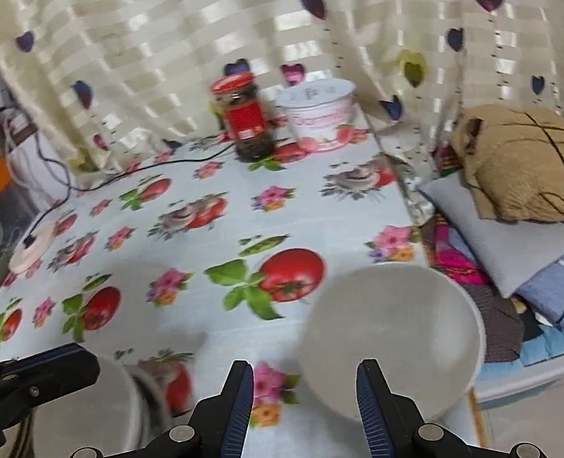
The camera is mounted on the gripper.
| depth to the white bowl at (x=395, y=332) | 211 mm |
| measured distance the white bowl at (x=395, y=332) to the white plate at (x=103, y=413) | 211 mm |
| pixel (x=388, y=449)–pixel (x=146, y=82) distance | 646 mm |
